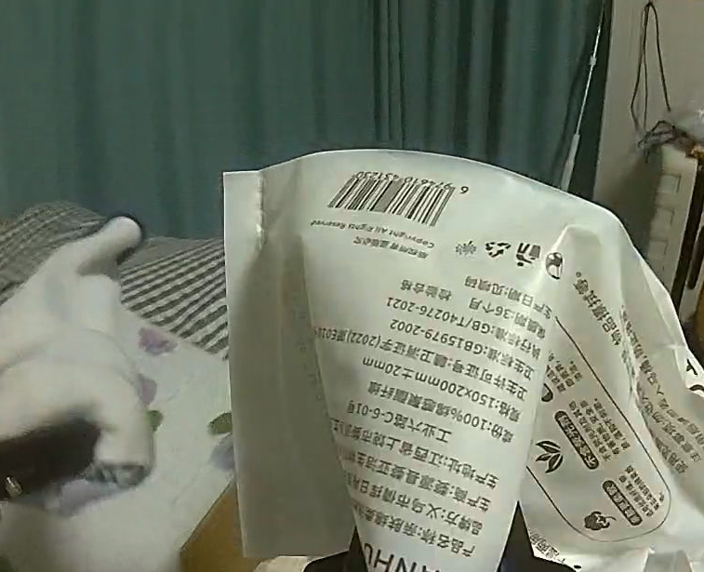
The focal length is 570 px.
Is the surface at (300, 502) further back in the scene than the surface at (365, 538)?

Yes

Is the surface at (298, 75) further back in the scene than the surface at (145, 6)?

Yes

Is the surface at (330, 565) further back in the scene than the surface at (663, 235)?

No

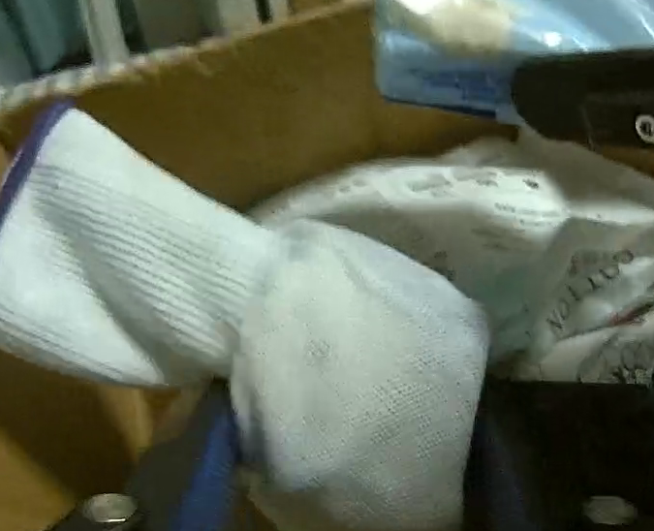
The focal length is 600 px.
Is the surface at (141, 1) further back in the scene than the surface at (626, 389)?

Yes

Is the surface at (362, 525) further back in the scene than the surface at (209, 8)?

No

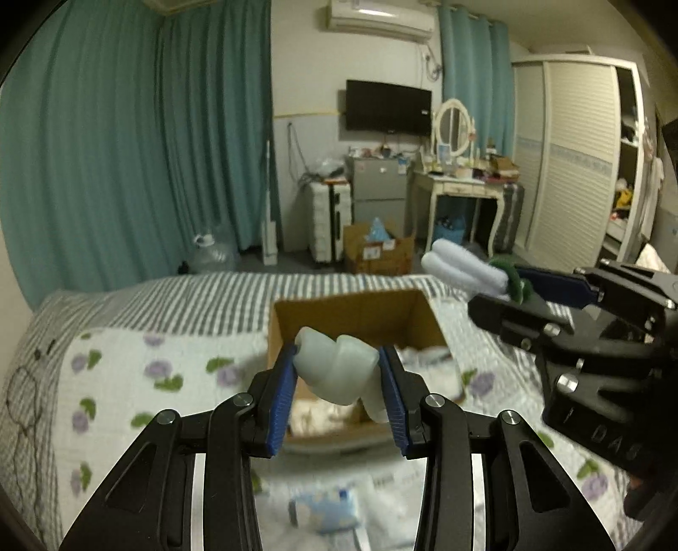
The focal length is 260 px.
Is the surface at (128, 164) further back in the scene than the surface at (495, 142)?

No

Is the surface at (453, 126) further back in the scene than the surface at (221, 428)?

Yes

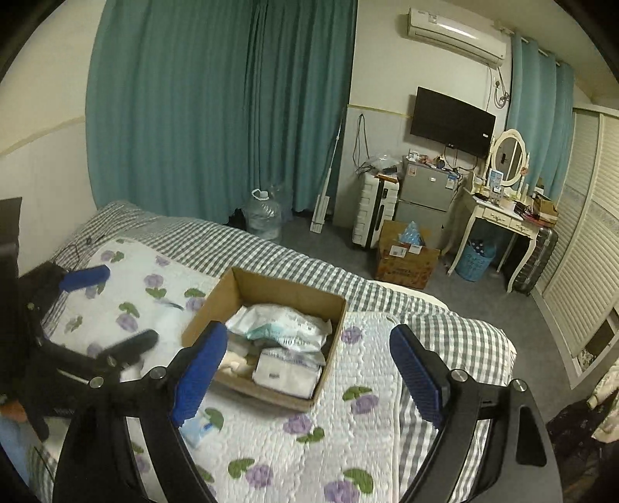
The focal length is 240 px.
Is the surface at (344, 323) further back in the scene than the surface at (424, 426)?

Yes

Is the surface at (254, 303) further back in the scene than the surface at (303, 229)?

No

